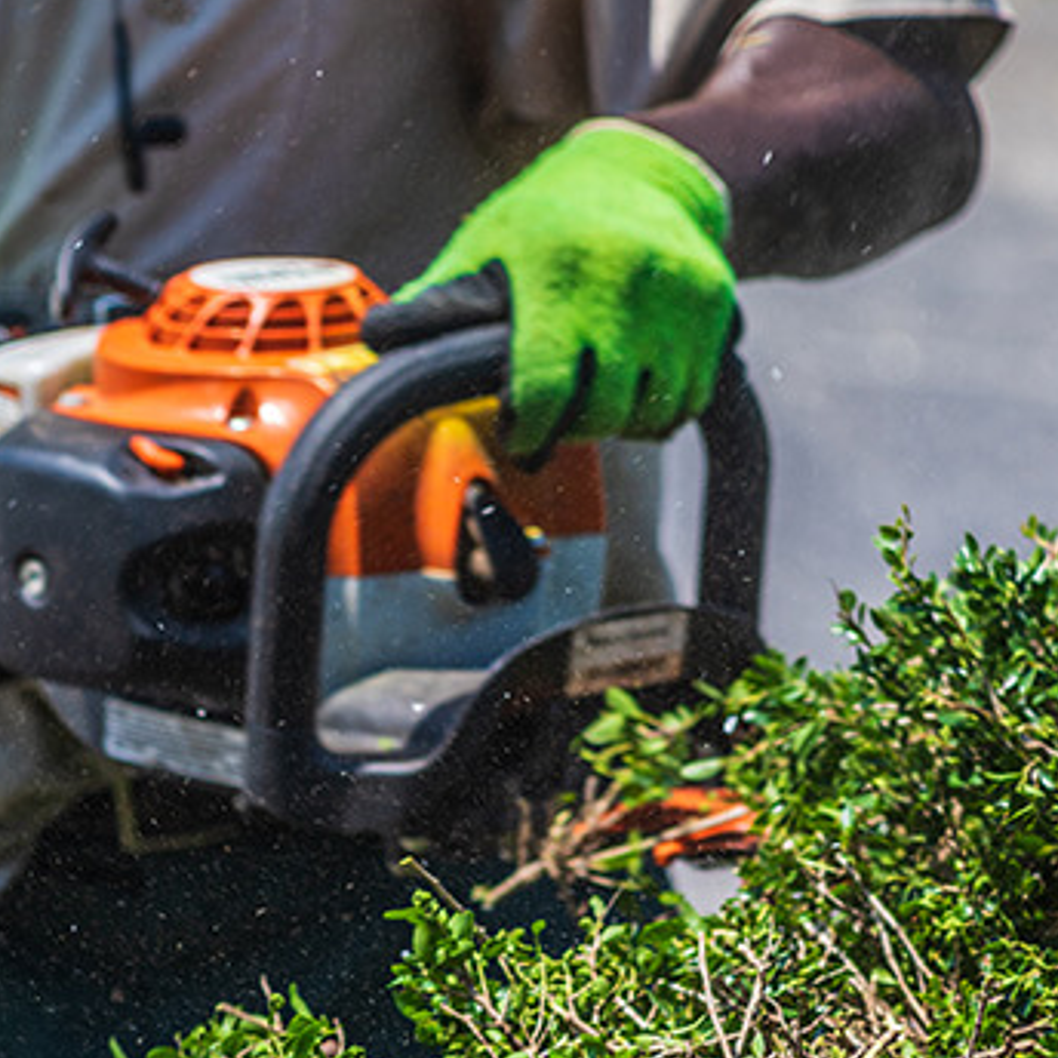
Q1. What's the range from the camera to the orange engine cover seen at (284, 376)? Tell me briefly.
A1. About 1.26 meters from the camera.

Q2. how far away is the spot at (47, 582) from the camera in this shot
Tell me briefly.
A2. That's 1.27 meters.

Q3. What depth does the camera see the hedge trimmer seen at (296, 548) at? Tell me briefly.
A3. 1.20 meters, roughly.

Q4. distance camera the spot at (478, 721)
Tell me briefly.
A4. Roughly 1.20 meters.

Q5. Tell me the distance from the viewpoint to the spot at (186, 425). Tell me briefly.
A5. 1.26 meters or so.

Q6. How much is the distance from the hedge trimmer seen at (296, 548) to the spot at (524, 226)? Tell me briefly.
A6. approx 0.15 meters

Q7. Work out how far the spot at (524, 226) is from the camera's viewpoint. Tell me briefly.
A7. Looks like 1.26 meters.

